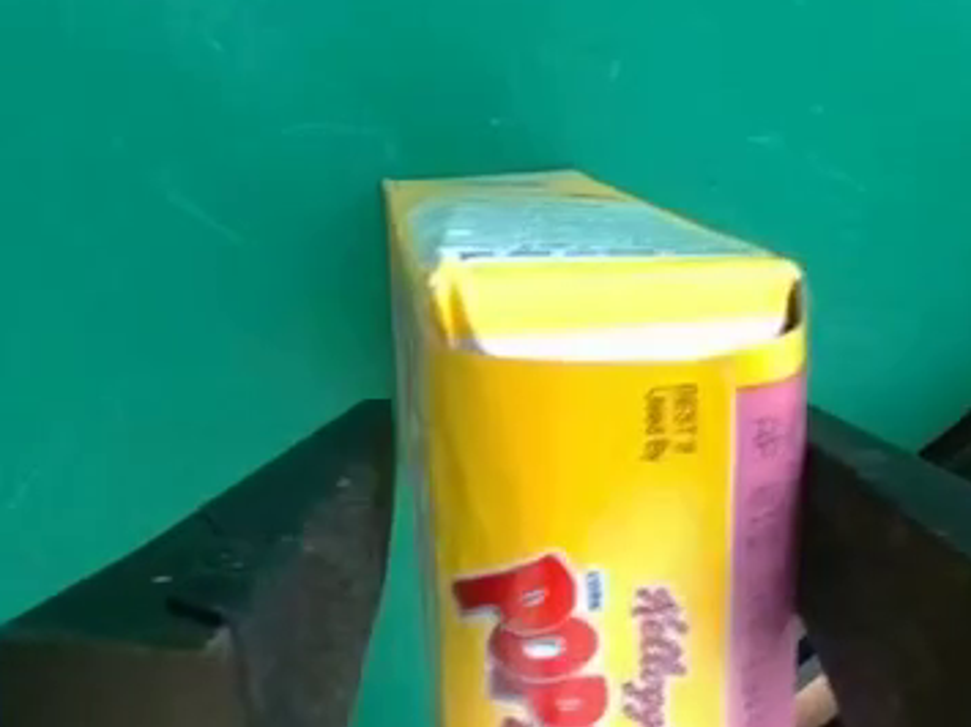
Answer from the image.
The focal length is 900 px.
Operator: What's the planar correction from the current tool axis to the box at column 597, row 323, in metres? Format: JSON Use signs: + is left and down.
Robot: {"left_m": 0.003, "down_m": -0.021}
